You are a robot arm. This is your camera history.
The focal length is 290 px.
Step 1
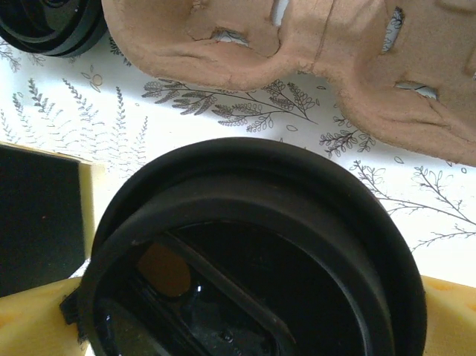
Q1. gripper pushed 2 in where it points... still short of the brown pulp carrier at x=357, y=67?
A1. Yes.

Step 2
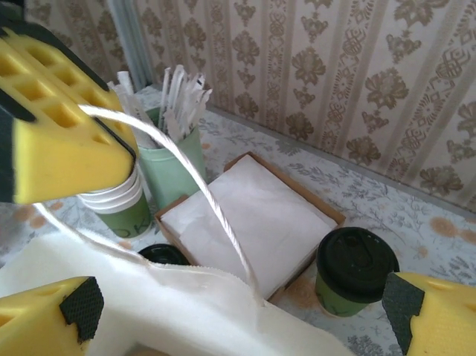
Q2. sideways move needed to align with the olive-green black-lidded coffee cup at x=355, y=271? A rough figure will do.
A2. Right 5 in.

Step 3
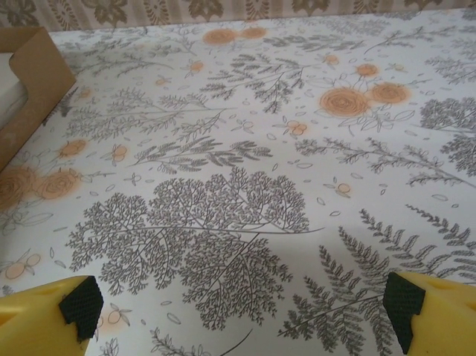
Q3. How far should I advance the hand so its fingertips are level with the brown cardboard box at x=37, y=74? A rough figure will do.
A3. 8 in.

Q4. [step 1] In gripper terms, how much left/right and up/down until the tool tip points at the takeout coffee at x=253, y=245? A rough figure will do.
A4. Right 0 in; up 1 in.

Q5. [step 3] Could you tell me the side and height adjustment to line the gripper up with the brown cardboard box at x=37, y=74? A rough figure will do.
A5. Left 7 in; up 2 in.

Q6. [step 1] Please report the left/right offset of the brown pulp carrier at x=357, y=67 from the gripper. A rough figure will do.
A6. Right 2 in.

